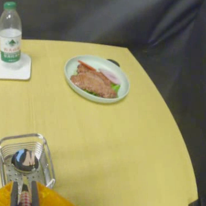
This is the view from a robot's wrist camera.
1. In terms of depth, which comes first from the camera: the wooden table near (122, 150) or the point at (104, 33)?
the wooden table near (122, 150)
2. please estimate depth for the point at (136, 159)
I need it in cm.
41.0 cm
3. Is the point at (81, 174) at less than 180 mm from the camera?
nope
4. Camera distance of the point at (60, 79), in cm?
51.3 cm
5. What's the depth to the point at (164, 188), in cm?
37.8 cm
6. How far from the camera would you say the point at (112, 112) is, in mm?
488 mm
